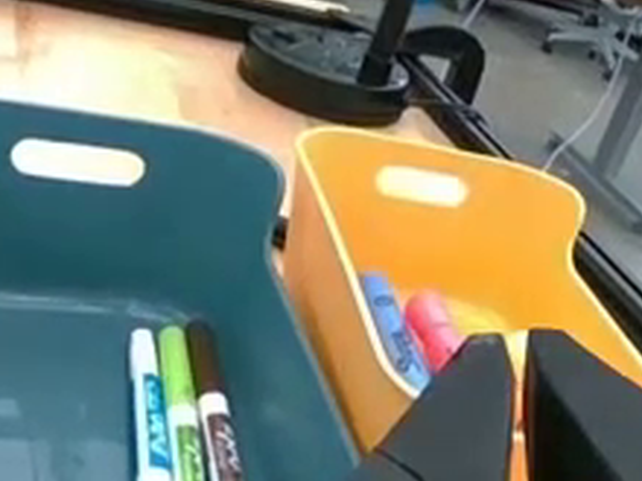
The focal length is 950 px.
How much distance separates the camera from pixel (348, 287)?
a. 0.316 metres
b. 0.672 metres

a.

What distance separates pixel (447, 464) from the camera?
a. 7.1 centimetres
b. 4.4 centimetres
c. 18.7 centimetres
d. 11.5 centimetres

a.

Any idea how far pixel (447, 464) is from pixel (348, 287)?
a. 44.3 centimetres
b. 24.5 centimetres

b.

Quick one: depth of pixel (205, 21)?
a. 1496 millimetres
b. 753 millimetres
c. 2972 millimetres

b.

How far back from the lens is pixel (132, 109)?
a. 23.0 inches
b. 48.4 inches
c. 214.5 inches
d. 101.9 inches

a.

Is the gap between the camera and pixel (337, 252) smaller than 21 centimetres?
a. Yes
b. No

b.

